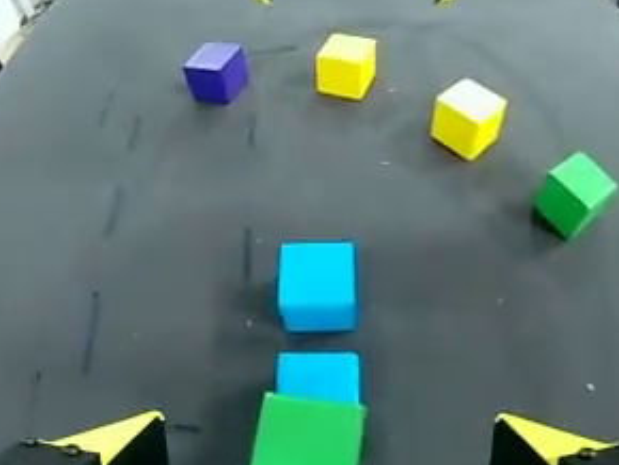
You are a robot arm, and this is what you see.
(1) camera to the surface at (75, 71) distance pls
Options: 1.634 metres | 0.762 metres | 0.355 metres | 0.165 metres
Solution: 0.355 metres
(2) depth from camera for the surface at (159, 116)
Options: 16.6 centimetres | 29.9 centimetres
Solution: 29.9 centimetres
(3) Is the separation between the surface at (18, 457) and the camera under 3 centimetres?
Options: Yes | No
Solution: No
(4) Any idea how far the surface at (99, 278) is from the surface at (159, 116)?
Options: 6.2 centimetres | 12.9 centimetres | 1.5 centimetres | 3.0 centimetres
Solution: 12.9 centimetres
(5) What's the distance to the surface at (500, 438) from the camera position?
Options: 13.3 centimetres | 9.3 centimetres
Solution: 9.3 centimetres
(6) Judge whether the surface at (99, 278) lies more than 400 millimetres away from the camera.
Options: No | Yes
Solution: No
